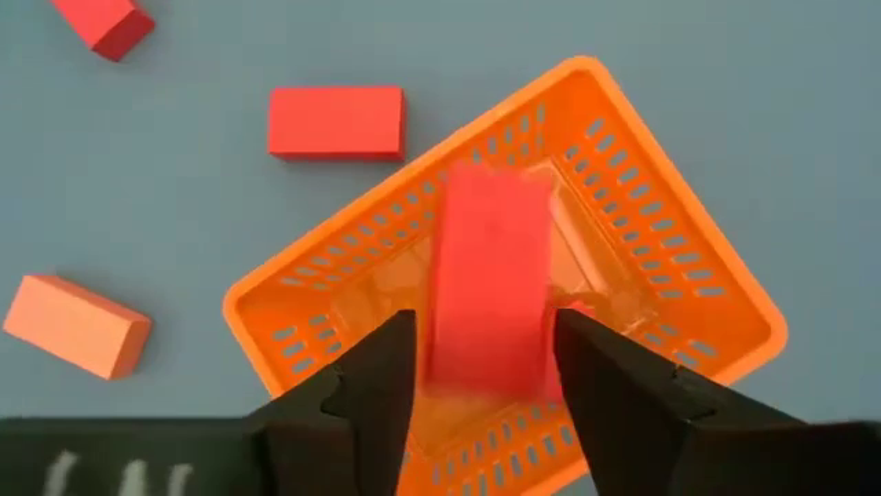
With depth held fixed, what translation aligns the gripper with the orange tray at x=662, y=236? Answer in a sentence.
For a straight-on approach to the orange tray at x=662, y=236, shift the end effector 7 centimetres right and 1 centimetre up.
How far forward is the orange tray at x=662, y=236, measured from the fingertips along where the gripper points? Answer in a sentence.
Measured along the approach axis, the fingertips are short of the orange tray at x=662, y=236 by 5 centimetres.
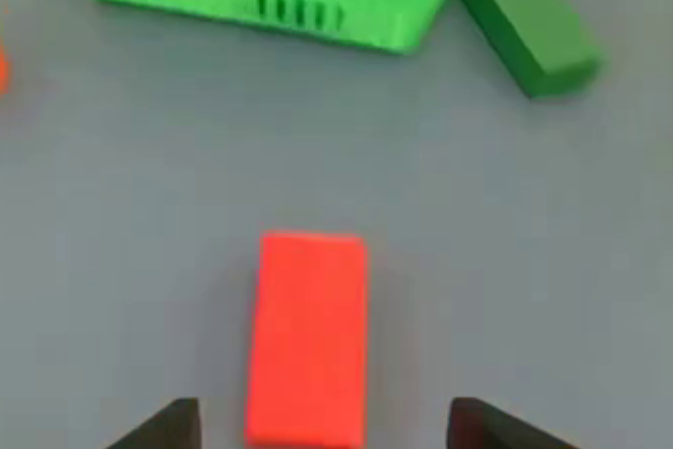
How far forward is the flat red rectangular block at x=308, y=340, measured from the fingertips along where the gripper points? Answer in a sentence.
Measured along the approach axis, the fingertips are short of the flat red rectangular block at x=308, y=340 by 6 centimetres.
